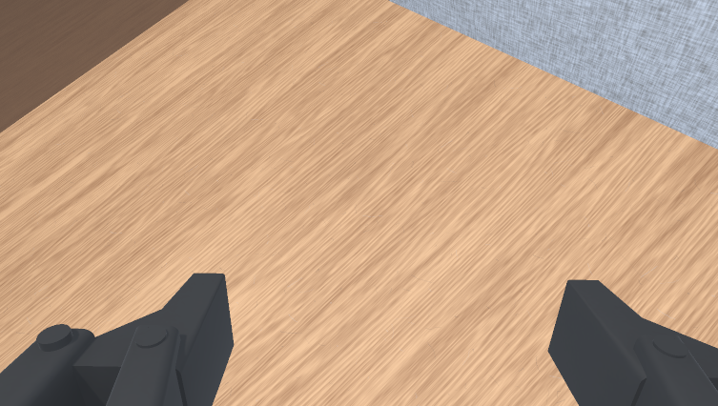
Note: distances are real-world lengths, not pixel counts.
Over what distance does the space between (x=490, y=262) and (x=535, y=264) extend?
0.102ft

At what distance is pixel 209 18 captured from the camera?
58.9 centimetres

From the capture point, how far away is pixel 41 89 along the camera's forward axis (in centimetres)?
225.5

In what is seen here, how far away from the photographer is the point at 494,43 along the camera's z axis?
30.16 inches

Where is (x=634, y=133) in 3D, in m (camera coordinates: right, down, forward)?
(0.224, -0.056, 0.361)

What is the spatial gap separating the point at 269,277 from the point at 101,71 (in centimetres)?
42.2

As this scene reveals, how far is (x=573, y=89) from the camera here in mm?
398

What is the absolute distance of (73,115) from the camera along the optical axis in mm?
541

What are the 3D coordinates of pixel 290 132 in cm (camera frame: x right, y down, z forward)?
(-7.0, -7.1, 44.5)

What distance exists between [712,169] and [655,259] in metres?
0.09

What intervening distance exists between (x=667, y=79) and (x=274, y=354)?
59.3 centimetres

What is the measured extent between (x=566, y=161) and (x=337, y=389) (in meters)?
0.25

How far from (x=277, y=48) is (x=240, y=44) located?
0.182 ft

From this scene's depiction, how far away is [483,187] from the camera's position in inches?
14.34

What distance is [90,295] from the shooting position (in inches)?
15.38

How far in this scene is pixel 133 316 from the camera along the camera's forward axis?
0.37 m

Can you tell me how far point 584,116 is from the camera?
380mm

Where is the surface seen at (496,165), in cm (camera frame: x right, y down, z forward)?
(11.6, -3.2, 37.3)
